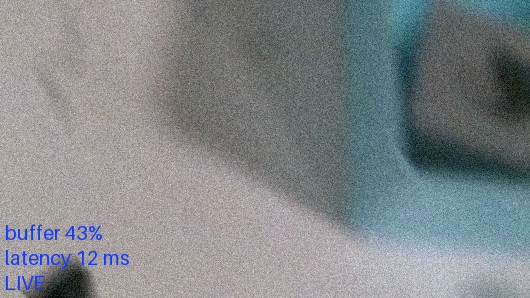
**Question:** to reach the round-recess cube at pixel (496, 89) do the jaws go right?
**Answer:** yes

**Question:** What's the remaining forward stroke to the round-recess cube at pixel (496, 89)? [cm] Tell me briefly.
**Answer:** 25.6cm more.

